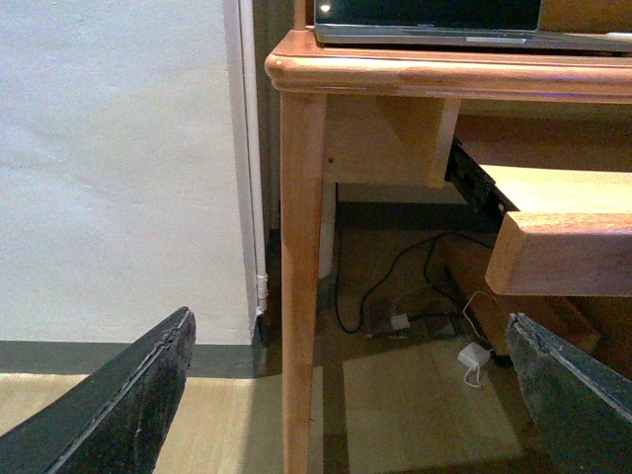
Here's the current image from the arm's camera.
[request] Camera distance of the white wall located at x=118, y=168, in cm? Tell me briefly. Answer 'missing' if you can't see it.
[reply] The white wall located at x=118, y=168 has a depth from the camera of 66.9 centimeters.
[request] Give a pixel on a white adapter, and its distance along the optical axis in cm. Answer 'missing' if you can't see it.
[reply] x=469, y=357, 94.3 centimeters
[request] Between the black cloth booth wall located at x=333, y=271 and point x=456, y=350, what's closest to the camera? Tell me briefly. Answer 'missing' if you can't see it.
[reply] missing
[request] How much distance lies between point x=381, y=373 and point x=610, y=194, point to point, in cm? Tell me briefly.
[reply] The vector from point x=381, y=373 to point x=610, y=194 has a length of 72.2 centimeters.
